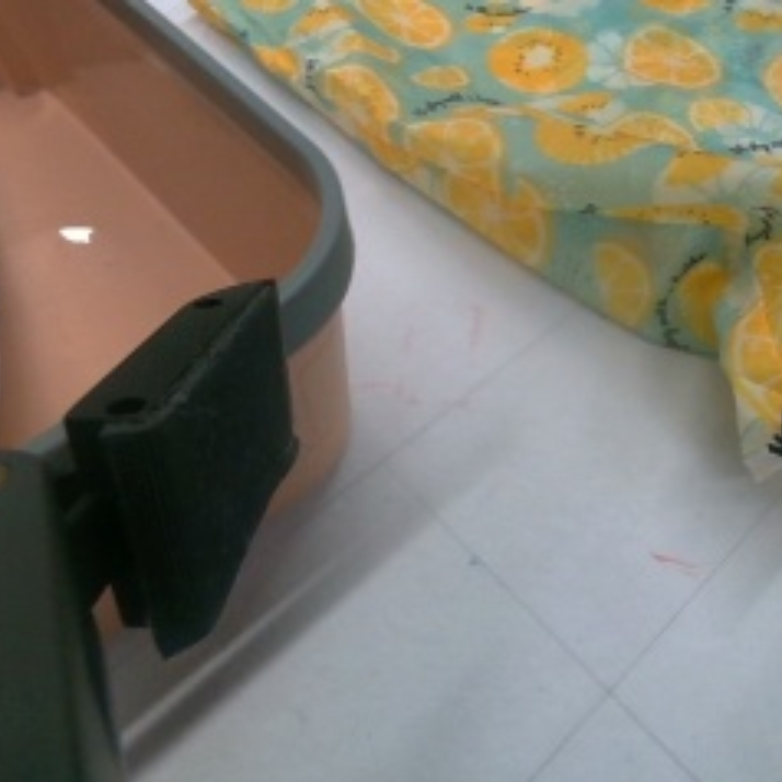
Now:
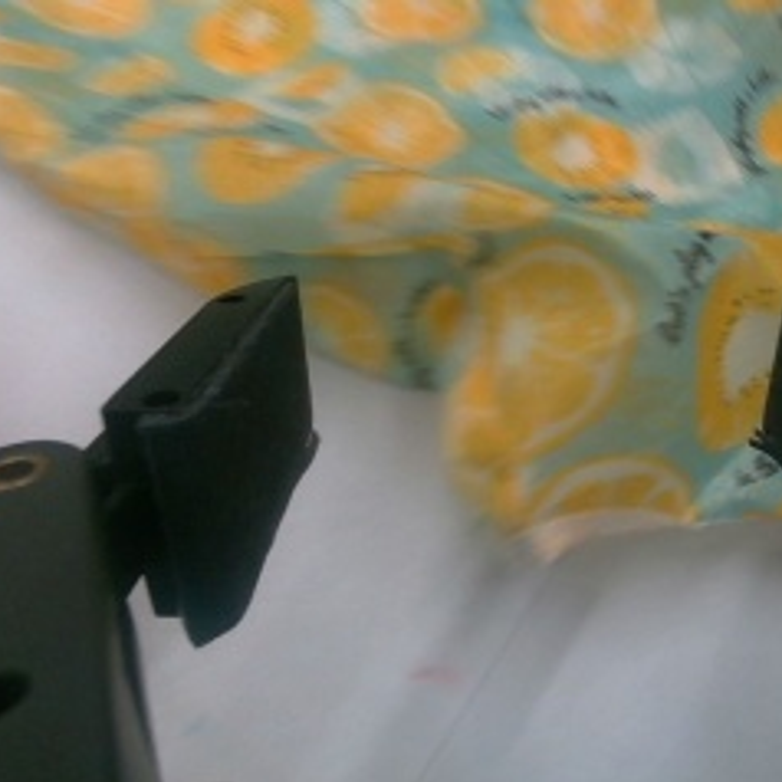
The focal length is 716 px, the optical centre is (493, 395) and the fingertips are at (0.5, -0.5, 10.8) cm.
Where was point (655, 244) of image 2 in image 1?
out of view
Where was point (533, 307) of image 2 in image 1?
out of view
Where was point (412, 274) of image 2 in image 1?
[690, 243]
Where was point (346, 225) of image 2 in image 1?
[671, 188]
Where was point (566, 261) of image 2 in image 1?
out of view
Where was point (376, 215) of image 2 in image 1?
[701, 181]
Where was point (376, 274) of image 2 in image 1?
[661, 239]
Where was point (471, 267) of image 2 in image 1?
[748, 241]
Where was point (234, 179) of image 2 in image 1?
[571, 145]
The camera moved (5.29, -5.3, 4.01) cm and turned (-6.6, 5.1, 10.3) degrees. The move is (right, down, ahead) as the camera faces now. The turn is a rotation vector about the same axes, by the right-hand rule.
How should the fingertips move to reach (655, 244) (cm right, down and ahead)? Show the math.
Same point in image 1: out of view, so can't triangulate
Depth ~ 15.1 cm
Right of the camera = (x - centre x) * depth / focal length = (655 - 493) * 15.1 / 716 = 3.4 cm
Down from the camera = (y - centre y) * depth / focal length = (244 - 395) * 15.1 / 716 = -3.2 cm
Offset = (right, down, depth) - fingertips = (3.4, -3.2, 15.1) - (0.5, -0.5, 10.8) = (2.9, -2.7, 4.3) cm
Between the fingers? no
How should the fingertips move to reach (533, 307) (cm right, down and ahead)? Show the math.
Same point in image 1: out of view, so can't triangulate
Depth ~ 16.2 cm
Right of the camera = (x - centre x) * depth / focal length = (533 - 493) * 16.2 / 716 = 0.9 cm
Down from the camera = (y - centre y) * depth / focal length = (307 - 395) * 16.2 / 716 = -2.0 cm
Offset = (right, down, depth) - fingertips = (0.9, -2.0, 16.2) - (0.5, -0.5, 10.8) = (0.4, -1.5, 5.4) cm
Between the fingers? no
